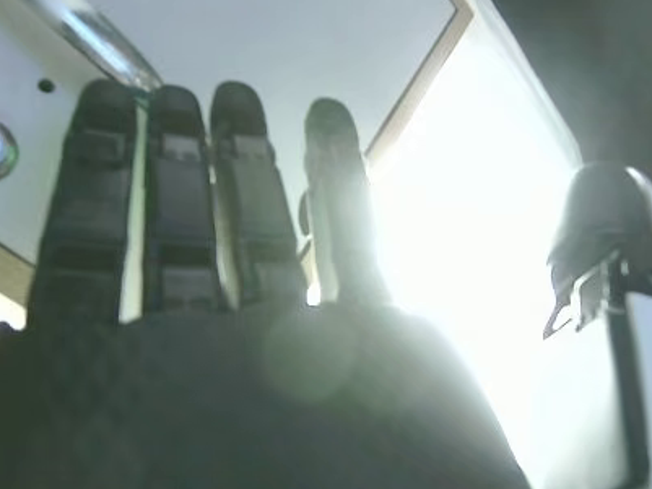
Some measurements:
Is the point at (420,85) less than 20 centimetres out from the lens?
no

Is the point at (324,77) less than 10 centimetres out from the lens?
no

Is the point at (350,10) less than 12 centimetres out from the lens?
no

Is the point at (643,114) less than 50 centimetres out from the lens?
no

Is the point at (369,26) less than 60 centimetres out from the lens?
yes

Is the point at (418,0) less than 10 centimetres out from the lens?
no

